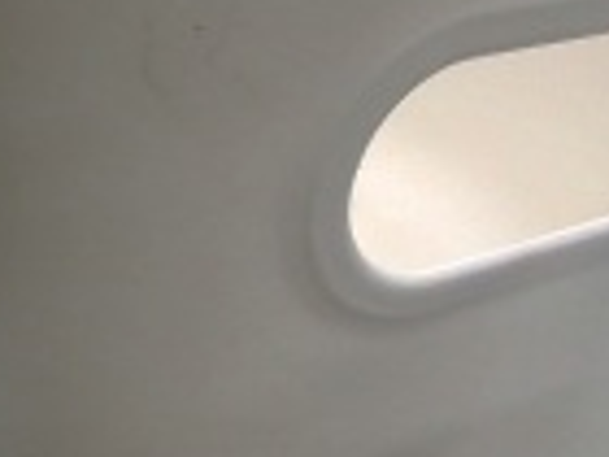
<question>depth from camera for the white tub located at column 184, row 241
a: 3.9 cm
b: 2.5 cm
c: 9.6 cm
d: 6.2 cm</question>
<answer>c</answer>
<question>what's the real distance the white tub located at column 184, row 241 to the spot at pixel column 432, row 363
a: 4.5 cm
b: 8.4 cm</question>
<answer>a</answer>
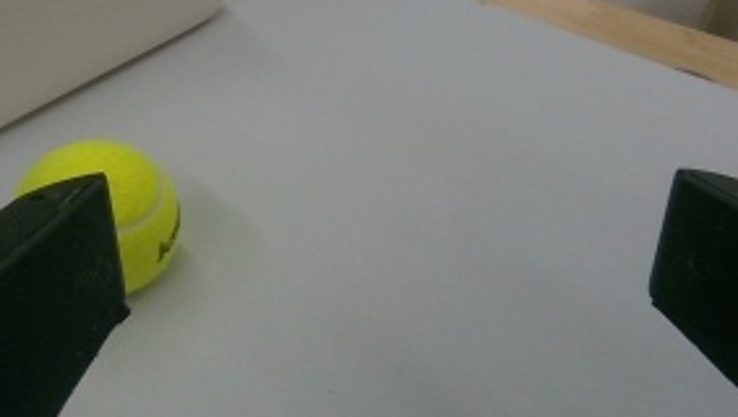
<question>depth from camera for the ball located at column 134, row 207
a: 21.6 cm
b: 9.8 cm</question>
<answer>a</answer>
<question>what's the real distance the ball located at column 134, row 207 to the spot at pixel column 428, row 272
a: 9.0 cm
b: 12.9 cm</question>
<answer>b</answer>
